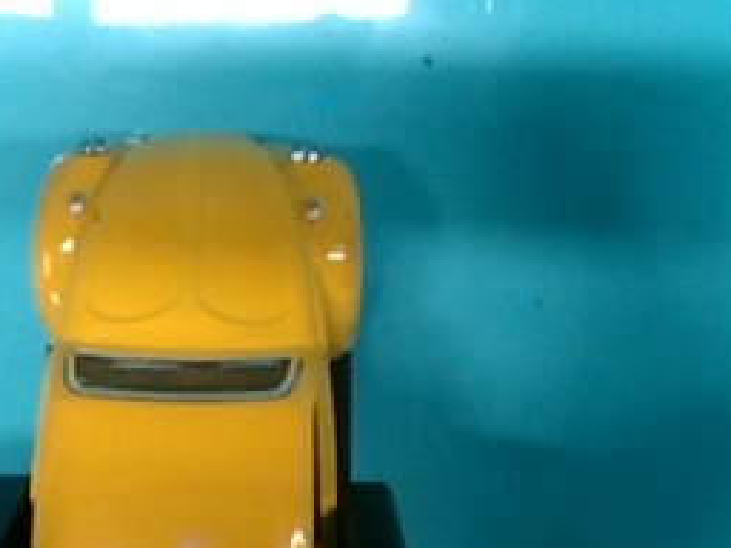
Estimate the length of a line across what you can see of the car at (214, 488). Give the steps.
Real size: about 3.8 cm
Endpoints: (33, 481), (341, 493)
Apparent size = sqrt((341 - 33)^2 + (493 - 481)^2) = 308 px
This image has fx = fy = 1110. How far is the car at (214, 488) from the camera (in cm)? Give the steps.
Distance = focal length * real size / apparent size = 1110 * 3.8 / 308 = 13.7 cm
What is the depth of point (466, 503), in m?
0.192
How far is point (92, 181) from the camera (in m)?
0.152
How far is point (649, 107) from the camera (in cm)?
18.4
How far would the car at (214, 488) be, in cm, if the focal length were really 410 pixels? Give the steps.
Distance = focal length * real size / apparent size = 410 * 3.8 / 308 = 5.1 cm
